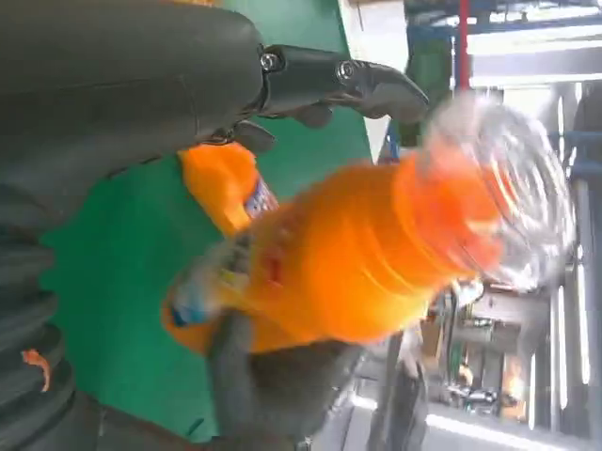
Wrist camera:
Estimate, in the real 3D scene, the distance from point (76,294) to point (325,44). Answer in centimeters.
The straight-line distance between point (76,294) and point (325,44) is 64.9 cm.
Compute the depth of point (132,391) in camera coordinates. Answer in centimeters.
Point (132,391) lies at roughly 39.7 cm from the camera.
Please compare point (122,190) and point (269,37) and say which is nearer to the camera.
In this photo, of point (122,190) and point (269,37), the one closer to the camera is point (122,190).
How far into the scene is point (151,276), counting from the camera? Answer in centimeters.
Looking through the camera, point (151,276) is about 41.6 cm away.
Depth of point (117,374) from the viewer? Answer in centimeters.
Looking through the camera, point (117,374) is about 38.2 cm away.
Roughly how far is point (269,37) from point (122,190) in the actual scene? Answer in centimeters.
The distance separating point (269,37) and point (122,190) is roughly 34.6 cm.
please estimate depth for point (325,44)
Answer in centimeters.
The distance between the lens and point (325,44) is 78.7 cm.
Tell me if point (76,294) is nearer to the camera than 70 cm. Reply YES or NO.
YES
